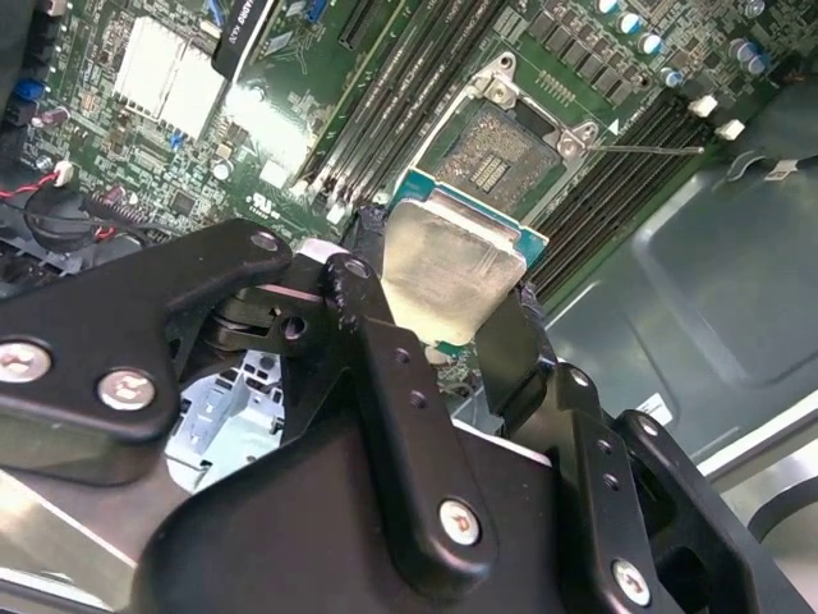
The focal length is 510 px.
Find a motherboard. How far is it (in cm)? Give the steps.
Pixel: (506, 99)
Endpoints: (26, 149), (717, 149)
Apparent span = 717 − 26 = 691 px
Real span ≈ 36.8 cm
Distance from the camera = focal length × real span / apparent span = 510 × 36.8 / 691 = 27.2 cm
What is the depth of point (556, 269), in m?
0.304
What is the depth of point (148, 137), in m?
0.267
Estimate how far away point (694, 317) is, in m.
0.229
